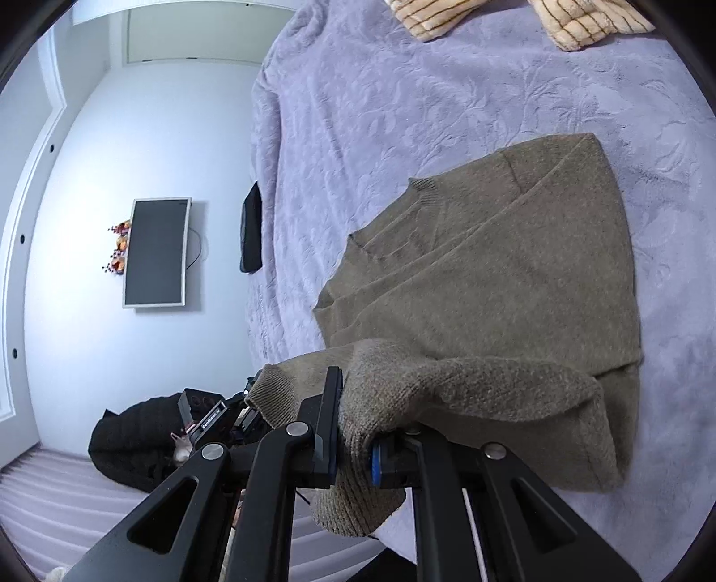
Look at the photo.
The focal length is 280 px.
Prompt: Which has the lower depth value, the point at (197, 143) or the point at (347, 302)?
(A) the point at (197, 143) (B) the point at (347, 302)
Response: (B) the point at (347, 302)

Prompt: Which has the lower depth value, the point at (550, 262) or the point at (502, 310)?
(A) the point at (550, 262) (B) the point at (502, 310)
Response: (A) the point at (550, 262)

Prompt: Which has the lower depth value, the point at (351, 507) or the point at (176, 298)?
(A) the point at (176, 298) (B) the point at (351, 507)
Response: (B) the point at (351, 507)

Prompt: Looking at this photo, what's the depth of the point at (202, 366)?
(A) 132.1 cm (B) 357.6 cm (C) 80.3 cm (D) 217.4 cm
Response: (A) 132.1 cm

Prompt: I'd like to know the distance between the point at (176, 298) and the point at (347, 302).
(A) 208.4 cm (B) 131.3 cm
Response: (B) 131.3 cm

